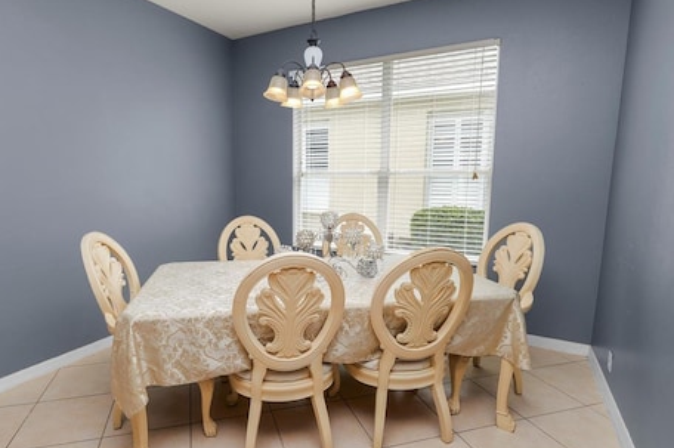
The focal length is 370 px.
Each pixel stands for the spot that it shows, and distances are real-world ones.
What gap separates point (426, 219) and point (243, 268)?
1.73 m

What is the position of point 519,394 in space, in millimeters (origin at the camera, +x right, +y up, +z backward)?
(1057, -1010, -2296)

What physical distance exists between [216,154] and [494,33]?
253 centimetres

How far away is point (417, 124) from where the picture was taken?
3.21m

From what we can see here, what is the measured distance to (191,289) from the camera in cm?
175

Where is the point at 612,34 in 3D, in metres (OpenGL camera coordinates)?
(1.74, 1.20, -2.63)

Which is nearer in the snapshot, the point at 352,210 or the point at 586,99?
the point at 586,99

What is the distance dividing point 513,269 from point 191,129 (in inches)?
111

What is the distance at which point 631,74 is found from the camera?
8.00 feet

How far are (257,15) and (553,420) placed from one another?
3555 mm

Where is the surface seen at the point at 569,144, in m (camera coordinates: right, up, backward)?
(1.58, 0.54, -2.77)

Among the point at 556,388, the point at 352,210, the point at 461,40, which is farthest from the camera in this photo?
the point at 352,210

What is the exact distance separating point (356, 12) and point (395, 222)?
1.82 m

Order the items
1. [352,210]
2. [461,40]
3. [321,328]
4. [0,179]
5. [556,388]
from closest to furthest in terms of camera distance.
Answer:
[321,328] → [0,179] → [556,388] → [461,40] → [352,210]

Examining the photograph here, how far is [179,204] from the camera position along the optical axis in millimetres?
3218

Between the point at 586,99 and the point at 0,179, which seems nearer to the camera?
the point at 0,179

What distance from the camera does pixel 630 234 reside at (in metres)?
2.16

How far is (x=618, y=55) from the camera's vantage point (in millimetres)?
2632

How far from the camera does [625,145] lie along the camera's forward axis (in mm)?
2417

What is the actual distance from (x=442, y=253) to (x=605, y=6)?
225 centimetres

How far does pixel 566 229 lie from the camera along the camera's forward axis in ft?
9.28

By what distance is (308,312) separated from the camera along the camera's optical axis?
1.50m
